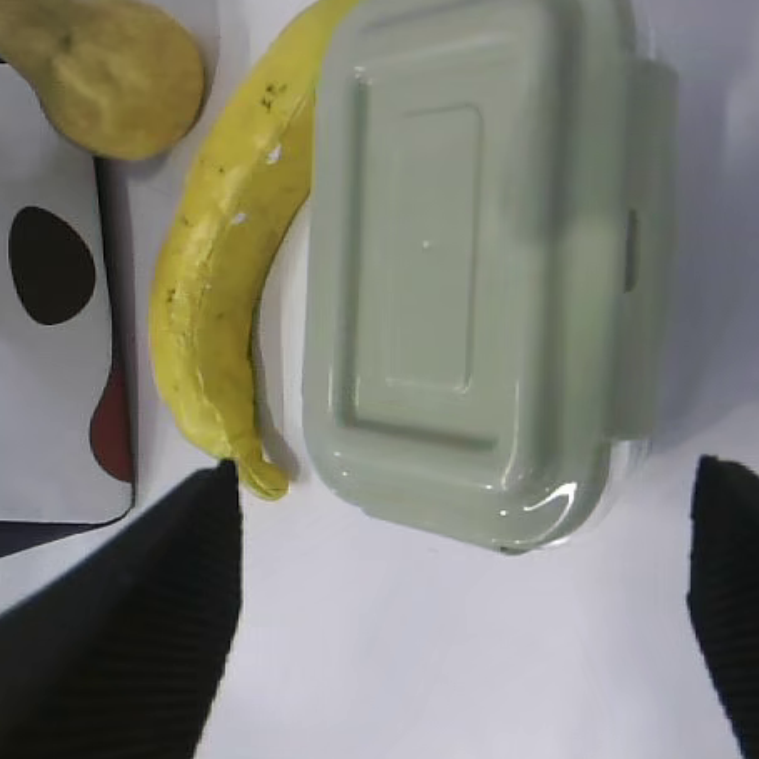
distance from fingertips to the lunch box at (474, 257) ... 0.09 metres
